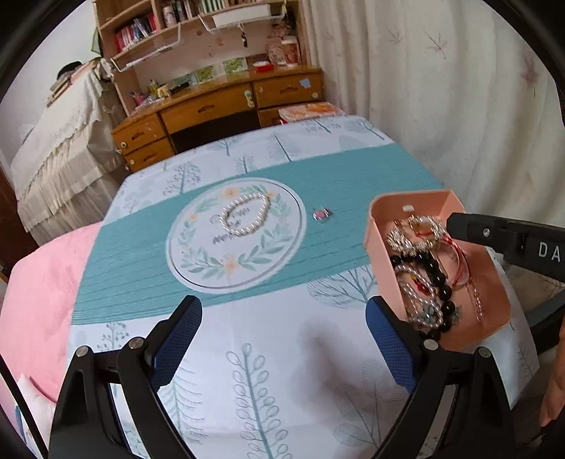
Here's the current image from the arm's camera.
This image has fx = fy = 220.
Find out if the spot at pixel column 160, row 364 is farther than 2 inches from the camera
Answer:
Yes
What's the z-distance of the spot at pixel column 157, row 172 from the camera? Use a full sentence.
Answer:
The camera is separated from the spot at pixel column 157, row 172 by 17.6 inches.
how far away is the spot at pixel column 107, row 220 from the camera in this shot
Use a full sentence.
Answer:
The distance from the camera to the spot at pixel column 107, row 220 is 14.7 inches.
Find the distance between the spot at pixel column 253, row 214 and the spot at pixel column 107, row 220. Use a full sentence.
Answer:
The vector from the spot at pixel column 253, row 214 to the spot at pixel column 107, row 220 has a length of 14.2 inches.
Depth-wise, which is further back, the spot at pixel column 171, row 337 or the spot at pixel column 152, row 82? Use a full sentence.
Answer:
Comparing how far the spot at pixel column 171, row 337 and the spot at pixel column 152, row 82 are from the camera, the farther is the spot at pixel column 152, row 82.
